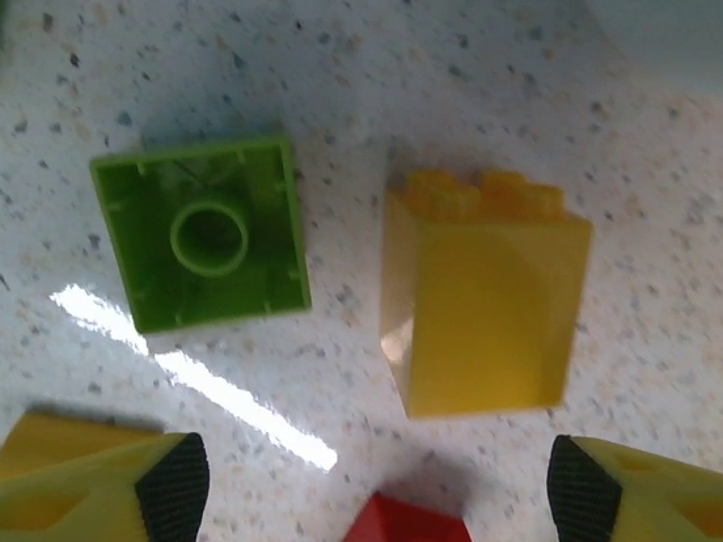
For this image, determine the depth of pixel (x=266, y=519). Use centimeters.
13.8 cm
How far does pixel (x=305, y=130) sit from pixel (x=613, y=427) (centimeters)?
11.9 cm
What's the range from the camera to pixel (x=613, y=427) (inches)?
5.7 in
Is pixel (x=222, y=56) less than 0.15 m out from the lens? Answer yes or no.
yes
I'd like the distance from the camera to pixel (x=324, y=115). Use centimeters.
10.5 cm
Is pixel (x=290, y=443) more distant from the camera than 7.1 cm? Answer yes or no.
yes
